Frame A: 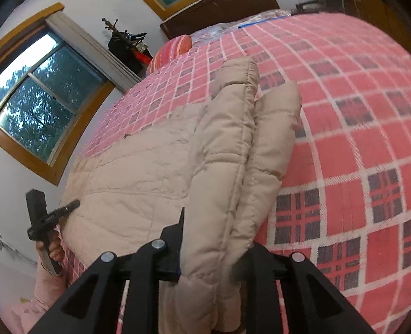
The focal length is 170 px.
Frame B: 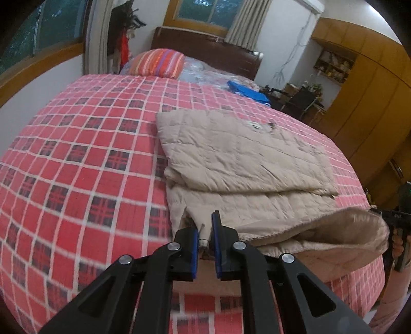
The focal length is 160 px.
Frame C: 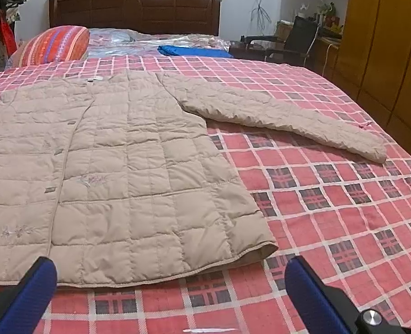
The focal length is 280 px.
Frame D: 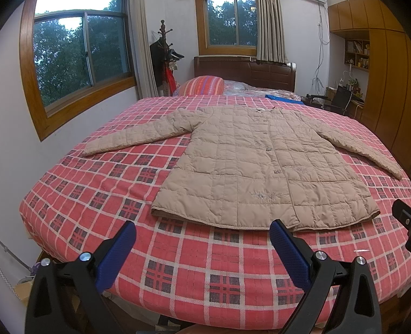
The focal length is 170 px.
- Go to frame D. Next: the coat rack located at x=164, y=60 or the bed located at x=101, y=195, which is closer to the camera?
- the bed
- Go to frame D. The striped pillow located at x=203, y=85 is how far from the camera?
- 149.3cm
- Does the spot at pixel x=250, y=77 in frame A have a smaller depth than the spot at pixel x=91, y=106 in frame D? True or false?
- true
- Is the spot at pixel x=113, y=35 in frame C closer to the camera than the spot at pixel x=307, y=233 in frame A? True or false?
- false
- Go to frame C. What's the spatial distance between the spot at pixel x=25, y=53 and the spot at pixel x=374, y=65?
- 223.0cm
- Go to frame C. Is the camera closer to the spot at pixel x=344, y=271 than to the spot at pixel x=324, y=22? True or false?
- true
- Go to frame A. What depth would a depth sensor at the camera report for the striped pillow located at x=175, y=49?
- 116.1cm
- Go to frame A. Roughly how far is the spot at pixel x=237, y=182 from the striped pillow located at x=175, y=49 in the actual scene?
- 150.1cm
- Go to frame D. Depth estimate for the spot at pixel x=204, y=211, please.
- 25.6cm
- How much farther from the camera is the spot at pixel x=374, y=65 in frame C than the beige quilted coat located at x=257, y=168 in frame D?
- 122.9cm
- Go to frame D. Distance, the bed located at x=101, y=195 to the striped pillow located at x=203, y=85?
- 149.0cm
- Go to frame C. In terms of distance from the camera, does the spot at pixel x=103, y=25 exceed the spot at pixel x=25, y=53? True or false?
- true
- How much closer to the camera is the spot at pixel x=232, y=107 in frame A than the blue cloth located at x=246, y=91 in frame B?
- 128.3cm
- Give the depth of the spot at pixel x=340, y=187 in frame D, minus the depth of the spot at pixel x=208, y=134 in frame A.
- 17.0cm
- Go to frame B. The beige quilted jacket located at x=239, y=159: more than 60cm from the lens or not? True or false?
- false
